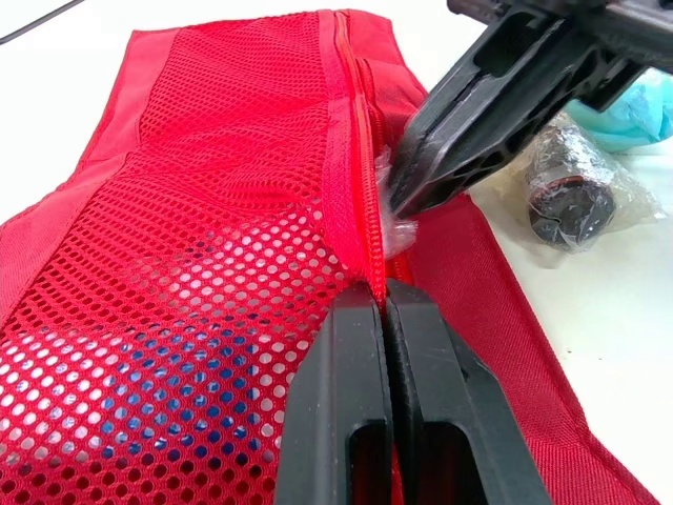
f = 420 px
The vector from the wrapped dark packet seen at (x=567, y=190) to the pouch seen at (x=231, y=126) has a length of 5.3 inches.
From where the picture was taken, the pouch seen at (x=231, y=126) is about 7.1 inches away.
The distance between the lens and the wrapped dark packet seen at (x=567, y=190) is 5.5 inches.
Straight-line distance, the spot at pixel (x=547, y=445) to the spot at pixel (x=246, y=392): 3.1 inches.
